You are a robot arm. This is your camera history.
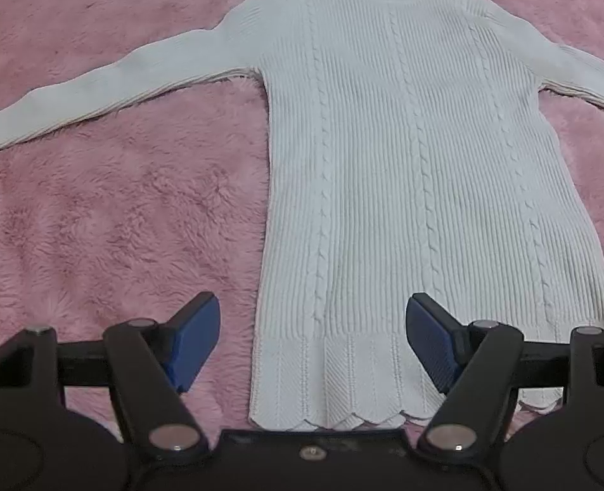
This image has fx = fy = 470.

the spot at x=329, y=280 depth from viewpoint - 0.412m
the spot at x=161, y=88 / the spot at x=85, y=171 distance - 0.129m
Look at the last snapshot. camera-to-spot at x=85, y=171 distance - 0.444m
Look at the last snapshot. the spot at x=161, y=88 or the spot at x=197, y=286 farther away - The spot at x=161, y=88
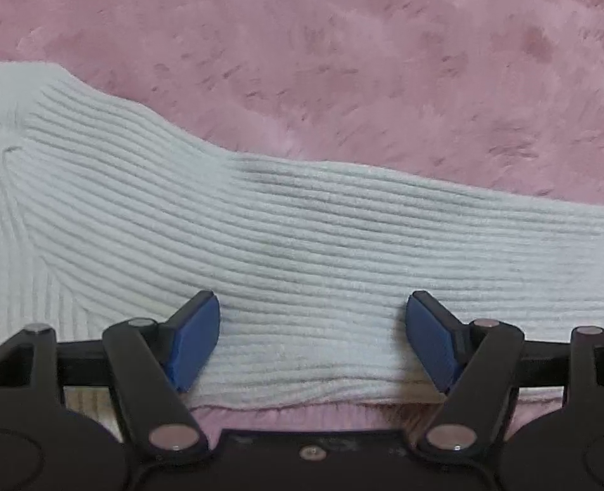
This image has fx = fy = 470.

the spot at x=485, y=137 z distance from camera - 0.204m
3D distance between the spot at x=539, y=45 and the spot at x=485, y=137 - 0.102m
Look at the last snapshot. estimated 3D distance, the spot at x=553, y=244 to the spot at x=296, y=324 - 0.109m
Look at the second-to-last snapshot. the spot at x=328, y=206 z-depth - 0.445m
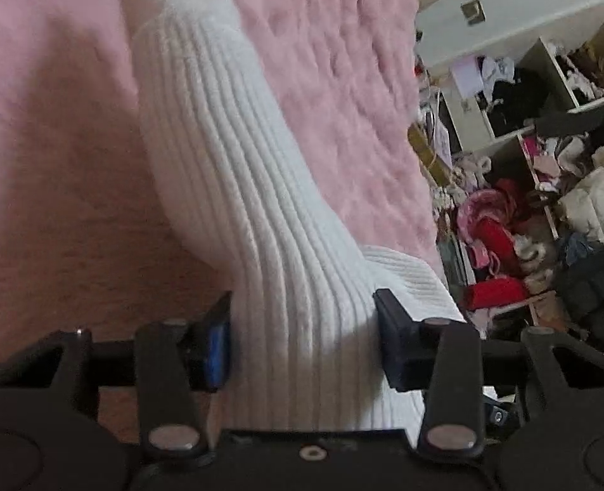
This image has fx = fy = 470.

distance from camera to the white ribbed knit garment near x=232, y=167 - 0.143m
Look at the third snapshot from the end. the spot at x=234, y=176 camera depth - 0.455m
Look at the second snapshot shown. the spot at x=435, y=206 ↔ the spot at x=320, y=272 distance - 0.054m
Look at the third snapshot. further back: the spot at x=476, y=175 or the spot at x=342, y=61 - The spot at x=476, y=175
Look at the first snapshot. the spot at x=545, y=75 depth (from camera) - 0.510m
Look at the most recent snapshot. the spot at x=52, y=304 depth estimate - 0.177m
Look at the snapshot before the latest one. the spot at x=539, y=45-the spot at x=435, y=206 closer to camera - The spot at x=435, y=206
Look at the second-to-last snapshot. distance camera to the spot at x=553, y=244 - 0.174m
